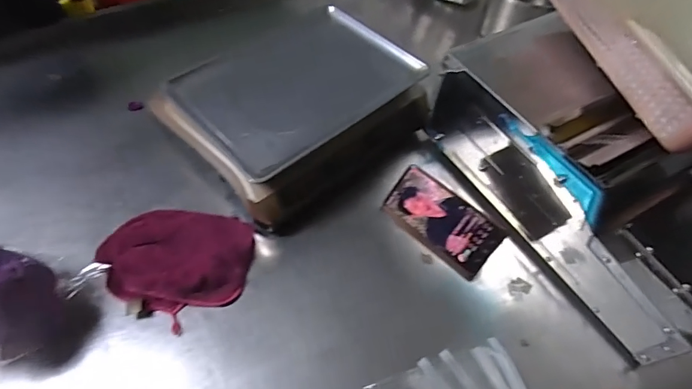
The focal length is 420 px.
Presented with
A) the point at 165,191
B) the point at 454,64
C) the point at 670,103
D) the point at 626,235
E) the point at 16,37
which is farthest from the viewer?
the point at 16,37

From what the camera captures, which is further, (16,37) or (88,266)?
(16,37)

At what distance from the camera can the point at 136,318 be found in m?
0.516

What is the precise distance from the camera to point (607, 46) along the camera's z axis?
20.03 inches

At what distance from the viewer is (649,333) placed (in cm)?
47.7

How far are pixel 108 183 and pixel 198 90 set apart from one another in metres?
0.226

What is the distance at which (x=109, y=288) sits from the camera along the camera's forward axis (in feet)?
1.737

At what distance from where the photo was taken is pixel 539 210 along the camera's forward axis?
1.789 ft

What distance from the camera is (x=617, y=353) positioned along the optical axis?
1.718 feet

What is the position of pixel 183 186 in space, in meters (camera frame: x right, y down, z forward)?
(-0.259, -0.013, 0.659)

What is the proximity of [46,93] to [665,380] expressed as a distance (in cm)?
107.2

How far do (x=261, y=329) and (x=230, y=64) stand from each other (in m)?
0.386

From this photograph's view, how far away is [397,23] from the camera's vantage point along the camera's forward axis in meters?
1.029

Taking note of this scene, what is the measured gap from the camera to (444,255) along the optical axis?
0.582 meters

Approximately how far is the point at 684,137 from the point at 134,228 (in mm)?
653

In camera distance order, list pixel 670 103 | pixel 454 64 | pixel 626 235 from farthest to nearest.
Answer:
pixel 454 64 → pixel 626 235 → pixel 670 103

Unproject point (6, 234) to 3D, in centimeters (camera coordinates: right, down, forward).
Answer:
(-45.7, 5.4, 55.2)

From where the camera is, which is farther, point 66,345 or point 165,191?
point 165,191

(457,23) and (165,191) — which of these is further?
(457,23)

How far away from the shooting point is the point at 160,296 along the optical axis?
51.1cm

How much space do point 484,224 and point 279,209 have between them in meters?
0.273

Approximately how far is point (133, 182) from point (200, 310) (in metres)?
0.265

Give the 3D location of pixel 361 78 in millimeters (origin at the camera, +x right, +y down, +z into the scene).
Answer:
(22, -171, 619)
